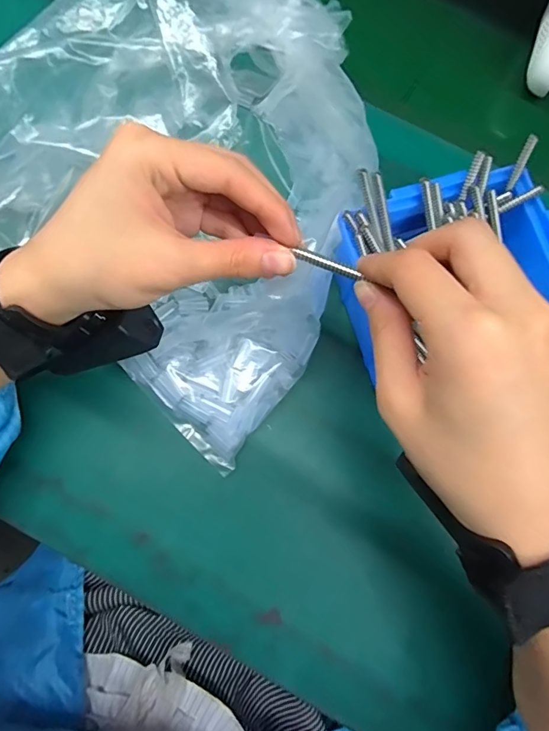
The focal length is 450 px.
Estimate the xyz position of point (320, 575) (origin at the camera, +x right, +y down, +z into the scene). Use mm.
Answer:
(29, 133, 286)

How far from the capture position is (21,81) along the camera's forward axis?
241mm

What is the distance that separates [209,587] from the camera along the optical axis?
11.11 inches

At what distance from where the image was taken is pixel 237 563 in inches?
11.31

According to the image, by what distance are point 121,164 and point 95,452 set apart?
0.637ft

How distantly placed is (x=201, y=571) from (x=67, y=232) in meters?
0.214

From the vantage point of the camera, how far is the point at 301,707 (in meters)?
0.410

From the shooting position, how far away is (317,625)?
0.923 ft

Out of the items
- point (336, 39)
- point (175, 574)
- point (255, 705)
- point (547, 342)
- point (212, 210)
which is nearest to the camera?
point (547, 342)

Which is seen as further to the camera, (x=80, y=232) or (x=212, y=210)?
(x=212, y=210)

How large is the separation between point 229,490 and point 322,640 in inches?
4.22

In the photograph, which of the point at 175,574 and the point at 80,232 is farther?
the point at 175,574

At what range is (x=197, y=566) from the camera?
0.935ft

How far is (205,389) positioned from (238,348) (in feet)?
0.111

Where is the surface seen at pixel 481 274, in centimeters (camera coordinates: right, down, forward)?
(7.4, -3.3, 16.0)

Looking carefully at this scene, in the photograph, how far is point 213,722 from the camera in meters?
0.360

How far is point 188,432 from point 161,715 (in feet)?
0.786

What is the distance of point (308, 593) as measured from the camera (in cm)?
28.5

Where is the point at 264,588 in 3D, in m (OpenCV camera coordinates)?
(-0.006, 0.141, 0.285)

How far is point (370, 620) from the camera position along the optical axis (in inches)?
11.04

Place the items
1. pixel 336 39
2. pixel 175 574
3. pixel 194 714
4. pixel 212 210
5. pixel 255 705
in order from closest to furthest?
pixel 212 210 < pixel 175 574 < pixel 336 39 < pixel 194 714 < pixel 255 705

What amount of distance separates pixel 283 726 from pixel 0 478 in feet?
1.058

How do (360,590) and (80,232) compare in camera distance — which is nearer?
(80,232)
